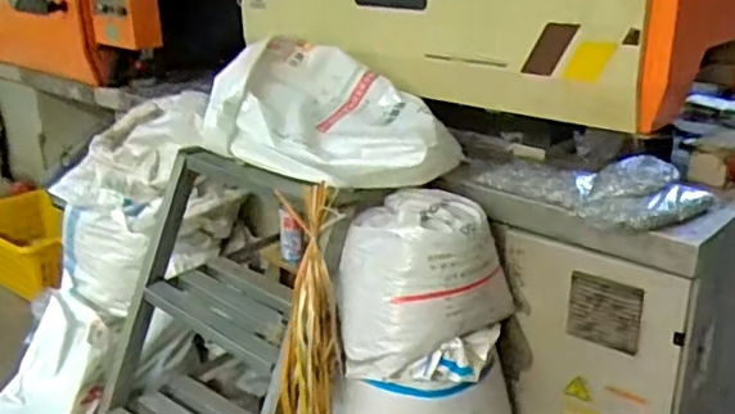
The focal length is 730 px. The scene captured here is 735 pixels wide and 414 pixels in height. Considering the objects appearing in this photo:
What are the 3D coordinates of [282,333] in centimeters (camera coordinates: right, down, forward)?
(-16.1, 23.9, 137.3)

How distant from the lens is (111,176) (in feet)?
5.968

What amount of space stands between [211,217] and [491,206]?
73.1 cm

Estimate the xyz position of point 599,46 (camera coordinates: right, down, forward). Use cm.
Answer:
(43.2, -29.8, 135.3)

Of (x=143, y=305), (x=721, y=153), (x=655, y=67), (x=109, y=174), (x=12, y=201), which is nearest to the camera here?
(x=655, y=67)

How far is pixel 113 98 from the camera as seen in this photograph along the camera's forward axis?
2232 mm

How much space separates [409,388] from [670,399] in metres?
0.485

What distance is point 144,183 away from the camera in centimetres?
180.5

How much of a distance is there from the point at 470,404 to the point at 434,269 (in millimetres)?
298

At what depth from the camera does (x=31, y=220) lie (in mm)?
2619

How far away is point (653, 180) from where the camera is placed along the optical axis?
1.388 metres

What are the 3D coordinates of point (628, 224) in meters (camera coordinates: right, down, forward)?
(0.467, 0.031, 1.298)

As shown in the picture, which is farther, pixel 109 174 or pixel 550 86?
pixel 109 174

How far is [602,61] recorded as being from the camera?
4.475ft

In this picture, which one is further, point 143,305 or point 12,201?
point 12,201

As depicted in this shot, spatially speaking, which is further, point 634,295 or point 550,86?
point 550,86

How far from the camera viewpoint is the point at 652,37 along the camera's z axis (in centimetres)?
129.5

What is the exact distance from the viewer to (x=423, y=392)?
136.3cm

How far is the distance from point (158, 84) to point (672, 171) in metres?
1.741

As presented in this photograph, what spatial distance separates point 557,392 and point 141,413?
3.080ft

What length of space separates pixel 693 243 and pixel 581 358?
33.7 cm

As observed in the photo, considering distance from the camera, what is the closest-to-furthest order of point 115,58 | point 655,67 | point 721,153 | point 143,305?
point 655,67 → point 721,153 → point 143,305 → point 115,58

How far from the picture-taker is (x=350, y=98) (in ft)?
5.231
